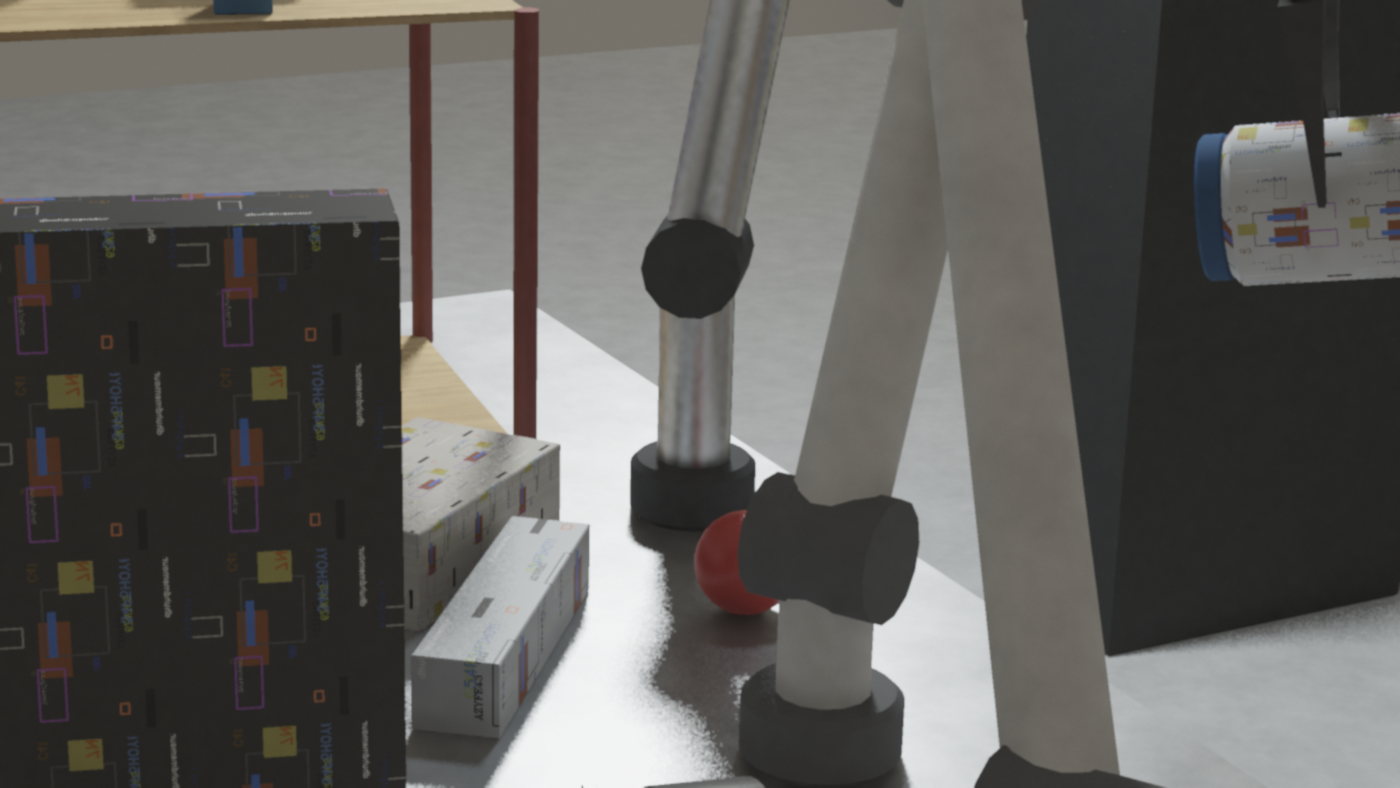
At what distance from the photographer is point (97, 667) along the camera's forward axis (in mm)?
1150

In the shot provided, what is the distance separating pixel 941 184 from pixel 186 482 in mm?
358

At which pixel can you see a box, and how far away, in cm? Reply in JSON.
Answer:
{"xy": [500, 628], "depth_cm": 132.3}

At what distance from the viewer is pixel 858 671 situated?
125.7 centimetres

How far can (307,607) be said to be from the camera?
3.810 feet

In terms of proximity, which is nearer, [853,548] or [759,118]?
[853,548]

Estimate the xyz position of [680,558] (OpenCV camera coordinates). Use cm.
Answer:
(-1.1, 9.4, 152.1)

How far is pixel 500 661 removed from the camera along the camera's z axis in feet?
4.221

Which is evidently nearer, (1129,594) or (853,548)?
(853,548)

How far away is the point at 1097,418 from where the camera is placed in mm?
3280

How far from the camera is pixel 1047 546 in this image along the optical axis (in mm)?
1073

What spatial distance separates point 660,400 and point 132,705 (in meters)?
0.479

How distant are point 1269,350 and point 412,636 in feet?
6.839

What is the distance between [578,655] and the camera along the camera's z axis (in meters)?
1.391

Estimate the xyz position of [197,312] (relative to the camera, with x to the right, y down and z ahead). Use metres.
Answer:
(-0.210, -0.034, 1.109)

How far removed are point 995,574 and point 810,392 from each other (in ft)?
10.497

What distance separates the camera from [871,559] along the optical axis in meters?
1.219
